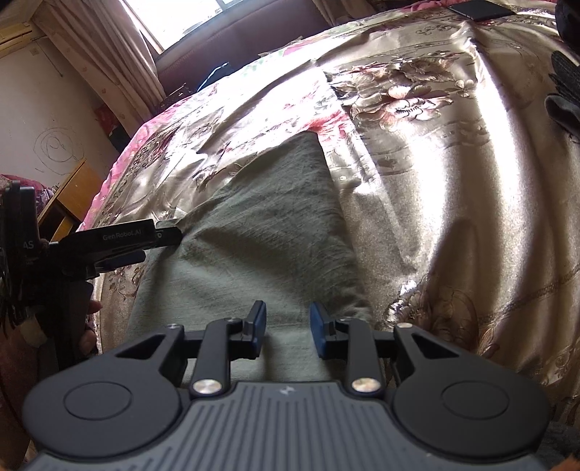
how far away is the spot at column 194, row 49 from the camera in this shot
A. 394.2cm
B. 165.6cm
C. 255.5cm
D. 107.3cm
B.
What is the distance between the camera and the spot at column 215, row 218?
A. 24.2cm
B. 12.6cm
A.
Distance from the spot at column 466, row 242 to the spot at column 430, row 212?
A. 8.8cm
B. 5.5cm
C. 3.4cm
C.
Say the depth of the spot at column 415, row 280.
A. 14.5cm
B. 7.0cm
A.
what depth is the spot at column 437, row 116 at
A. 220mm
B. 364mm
A.
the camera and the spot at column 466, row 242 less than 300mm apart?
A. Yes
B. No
A.
